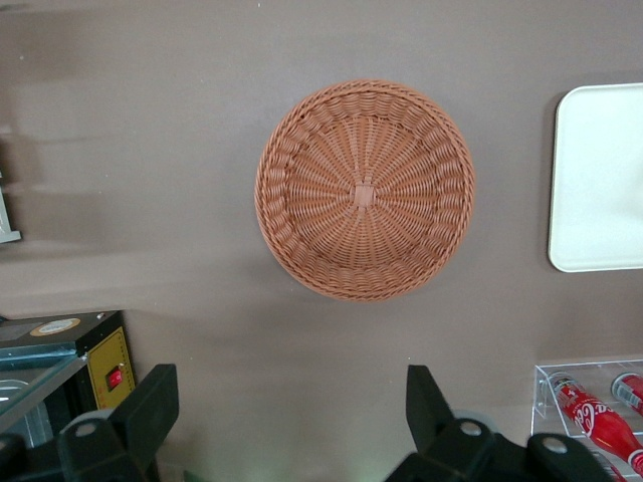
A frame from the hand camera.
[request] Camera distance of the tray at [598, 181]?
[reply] Roughly 565 mm.
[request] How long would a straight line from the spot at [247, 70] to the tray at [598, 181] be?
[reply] Roughly 529 mm.
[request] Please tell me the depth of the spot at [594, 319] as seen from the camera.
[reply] Roughly 610 mm.
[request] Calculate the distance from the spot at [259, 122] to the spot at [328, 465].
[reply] Roughly 572 mm.
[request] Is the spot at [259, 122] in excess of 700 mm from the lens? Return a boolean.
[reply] False
